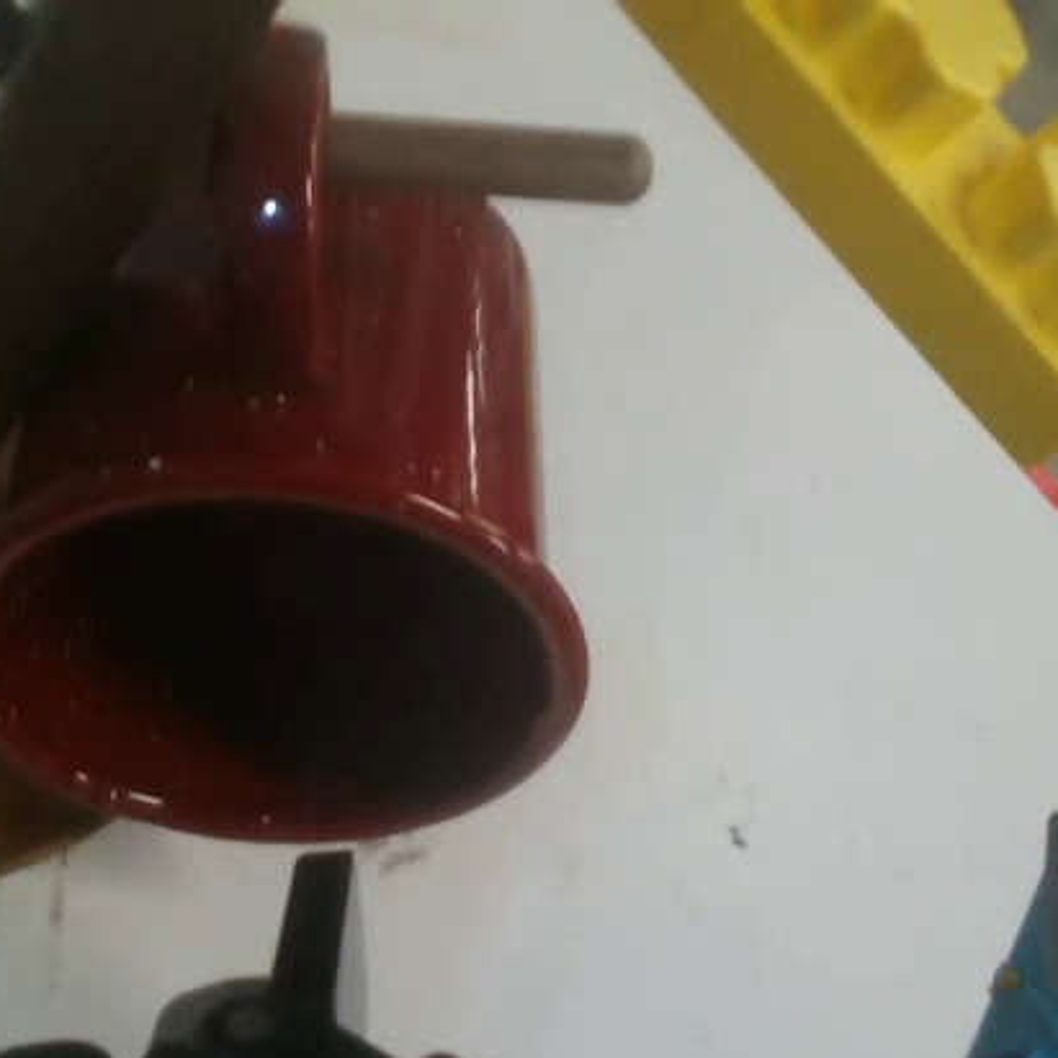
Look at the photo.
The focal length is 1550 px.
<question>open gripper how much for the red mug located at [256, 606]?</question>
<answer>8.9 cm</answer>
